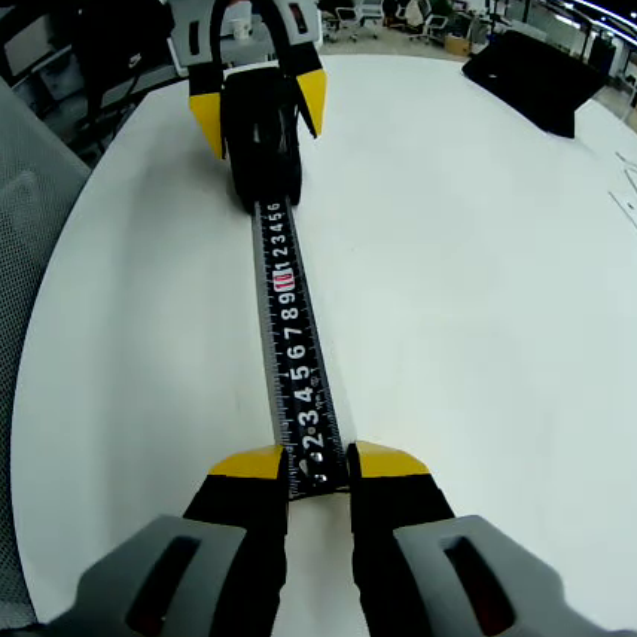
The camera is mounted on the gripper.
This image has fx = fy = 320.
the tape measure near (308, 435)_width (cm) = 2.5
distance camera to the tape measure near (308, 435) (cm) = 12.0
